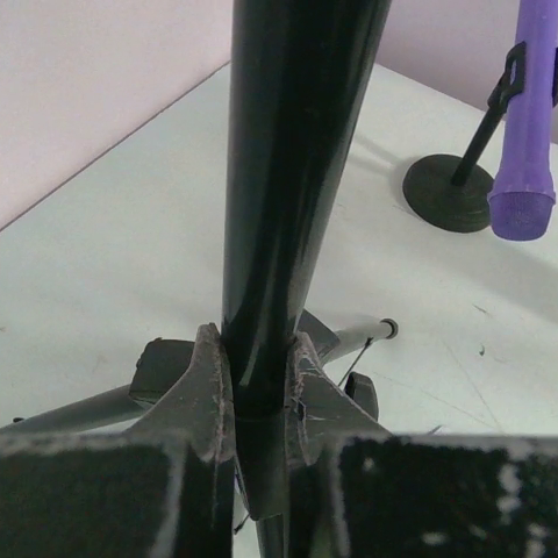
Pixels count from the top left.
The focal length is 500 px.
The gripper must shift which way to line up with the purple microphone, left or right? Right.
Let me know the depth of the purple microphone. I need it in cm. 38.3 cm.
